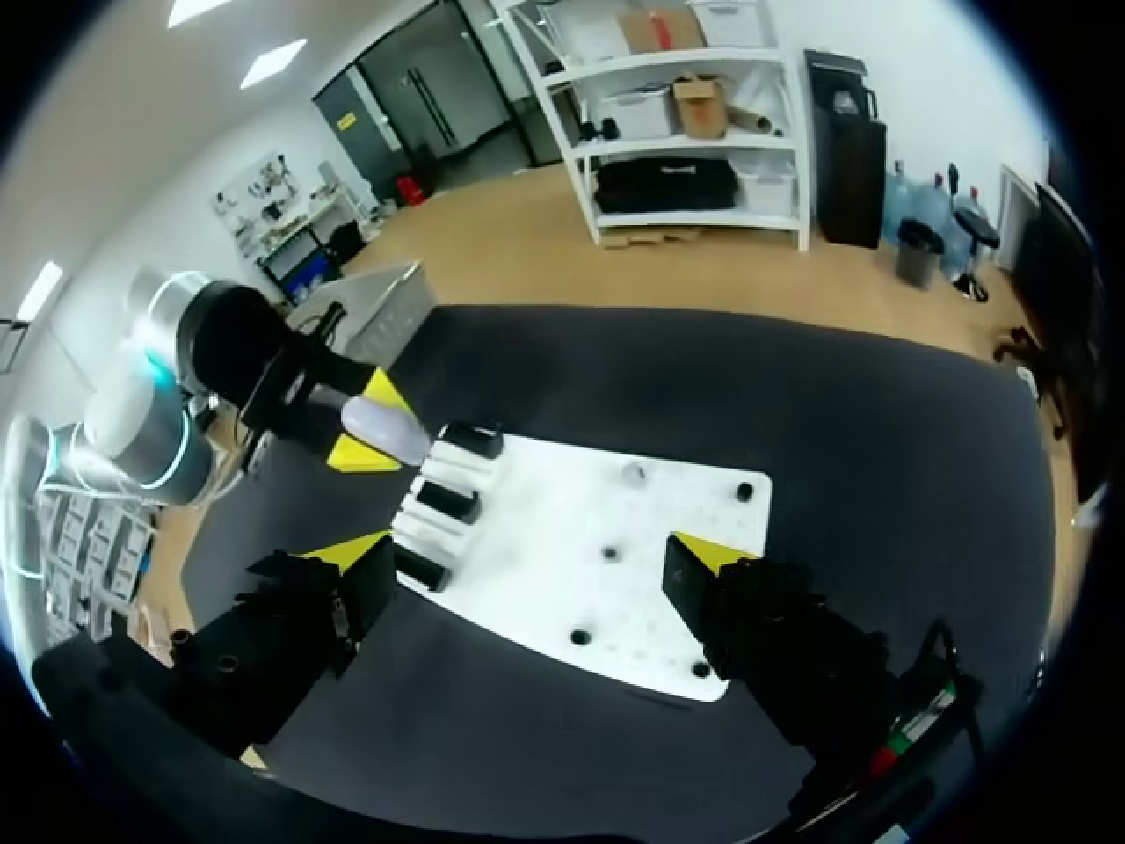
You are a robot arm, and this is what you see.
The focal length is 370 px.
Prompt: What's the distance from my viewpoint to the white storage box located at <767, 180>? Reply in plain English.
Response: Looks like 48.5 inches.

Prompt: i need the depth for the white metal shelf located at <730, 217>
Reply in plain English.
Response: Its depth is about 58.7 inches.

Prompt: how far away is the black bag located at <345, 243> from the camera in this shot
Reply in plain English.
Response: Roughly 154.5 inches.

